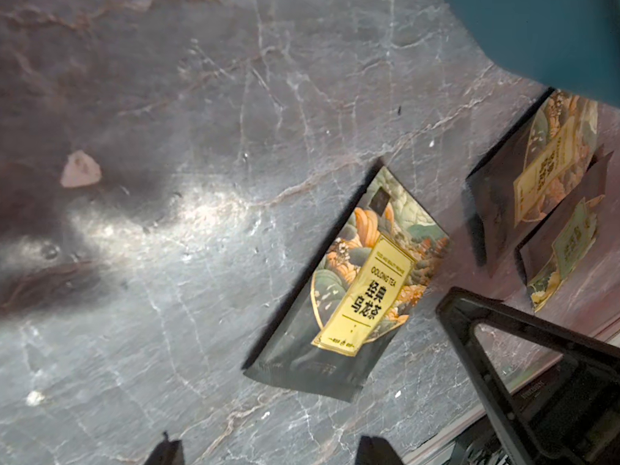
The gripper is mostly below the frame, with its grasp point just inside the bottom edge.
Q1. Relative to the gripper, is the yellow label seen at (372,294) on the left?
[A] Yes
[B] No
A1. [B]

Q2. What is the forward (approach-axis) distance from the jaw tips to the yellow label seen at (372,294)?
[A] 2 inches
[B] 3 inches
[C] 1 inch
A2. [B]

